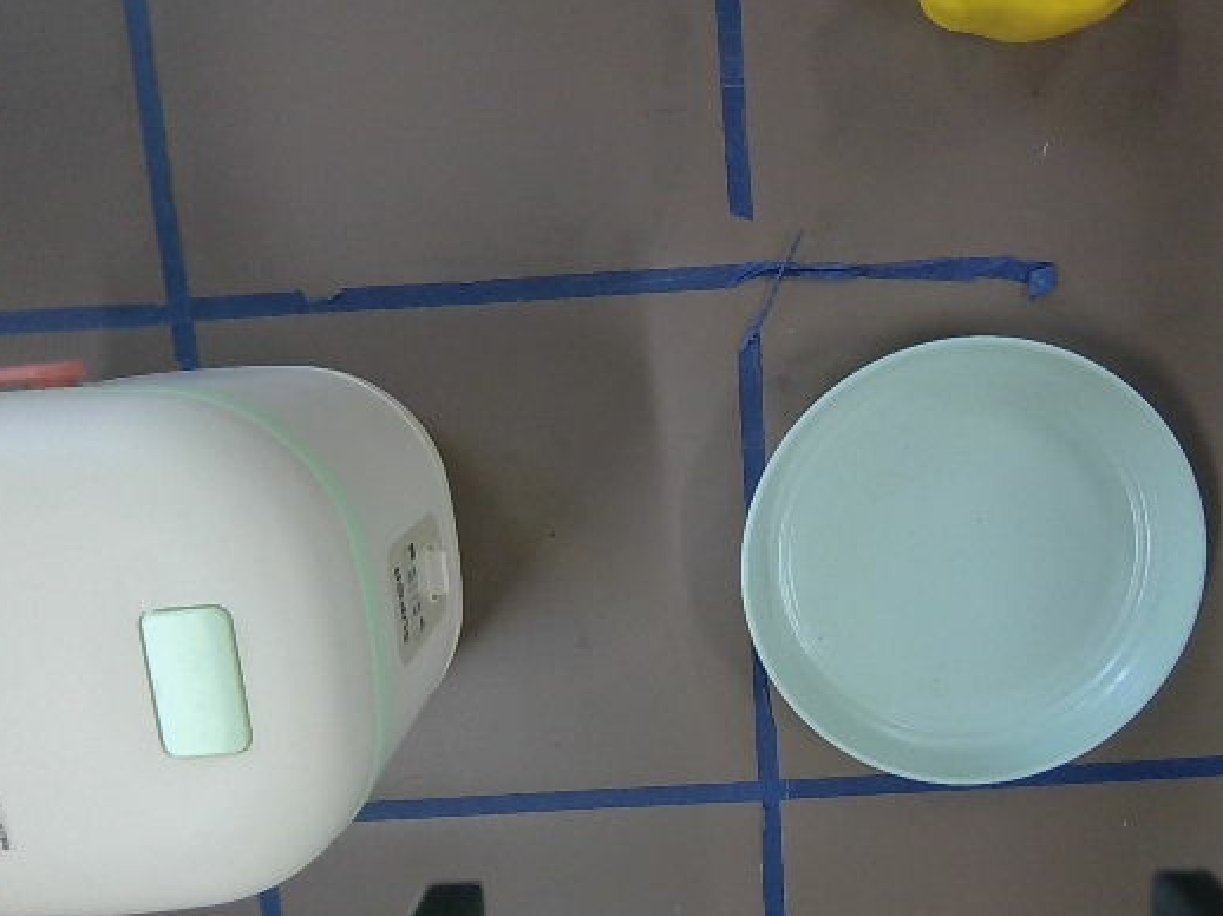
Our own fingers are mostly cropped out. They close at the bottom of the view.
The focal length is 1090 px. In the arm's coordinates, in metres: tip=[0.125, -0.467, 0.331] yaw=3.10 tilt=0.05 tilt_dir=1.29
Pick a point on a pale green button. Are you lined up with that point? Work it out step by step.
Pale green button: pixel (187, 640)
Spot straight below the gripper: (769, 534)
Error right in the picture ~ -0.168 m
Error up in the picture ~ 0.001 m
Picture right, in the arm's axes = (cos(yaw), sin(yaw)) = (cos(3.10), sin(3.10)) = (-0.999, 0.042)
Picture up, in the arm's axes = (-sin(yaw), cos(yaw)) = (-0.042, -0.999)
Move = error right * picture right + error up * picture up = -0.168 * (-0.999, 0.042) + 0.001 * (-0.042, -0.999) = (0.168, -0.008) m
Target = tip + move = (0.125, -0.467) + (0.168, -0.008) = (0.293, -0.475) m
Length of the move = sqrt(0.168**2 + (-0.008)**2) = 0.168 m
Lined up (within 0.02 m)? 0.168 >= 0.02, so no
